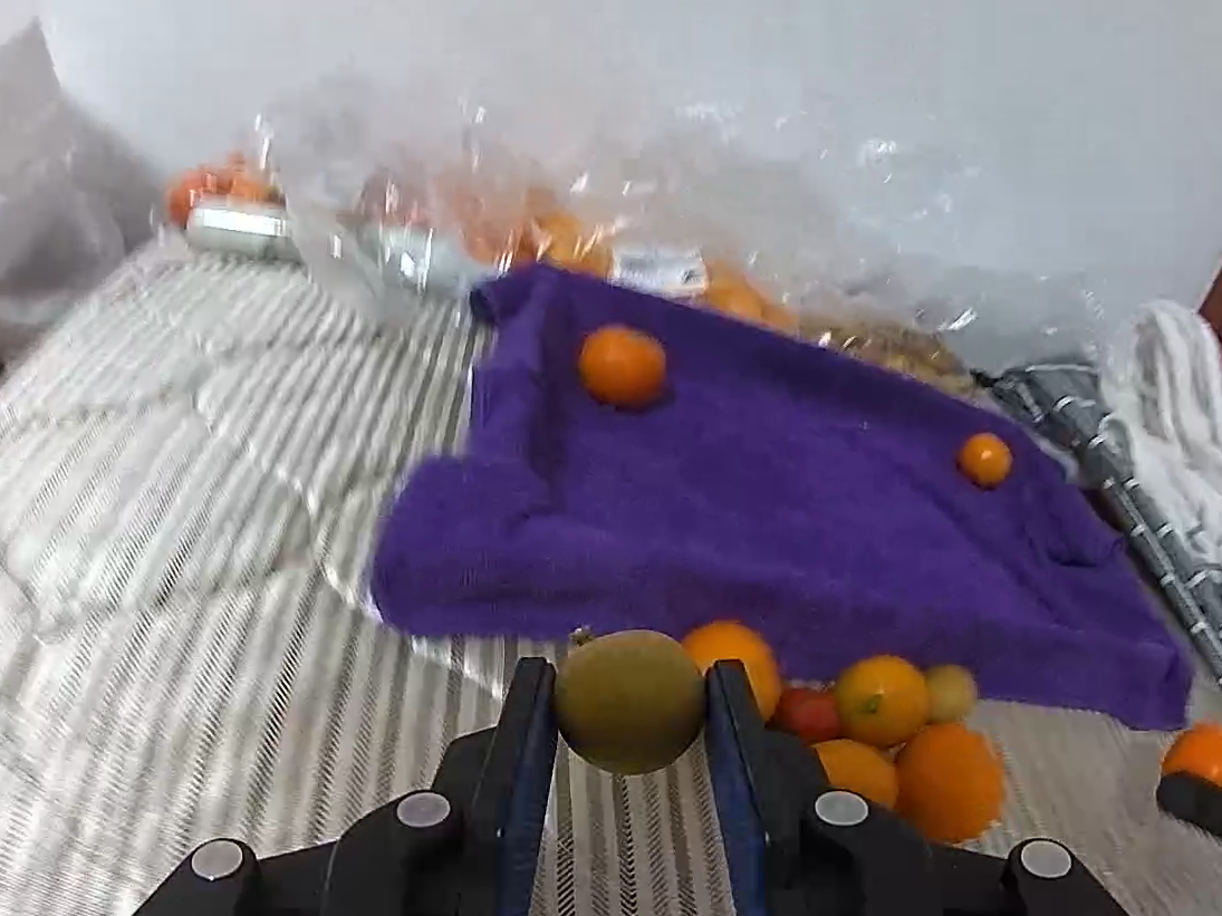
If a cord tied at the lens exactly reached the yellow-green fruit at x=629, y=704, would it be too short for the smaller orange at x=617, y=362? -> yes
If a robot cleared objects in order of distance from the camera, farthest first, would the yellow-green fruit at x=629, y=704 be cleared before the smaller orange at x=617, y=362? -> no
